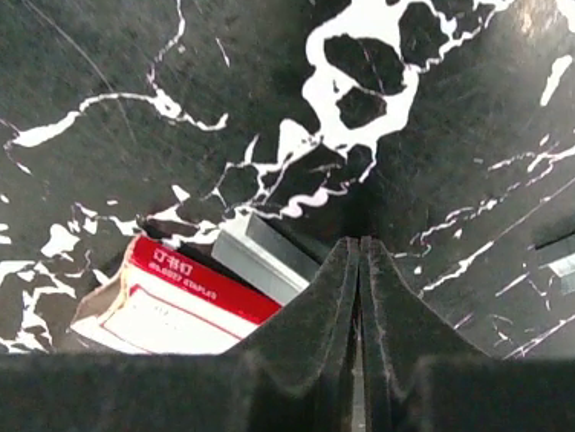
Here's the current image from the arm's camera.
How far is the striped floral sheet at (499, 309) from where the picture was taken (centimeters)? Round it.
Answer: No striped floral sheet in view, so I can't say.
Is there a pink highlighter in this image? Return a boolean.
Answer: False
Tell me how far into the scene the red box at (172, 297) sits, measured from the camera. (Unit: centimeters) Round it.
Answer: 16 centimeters
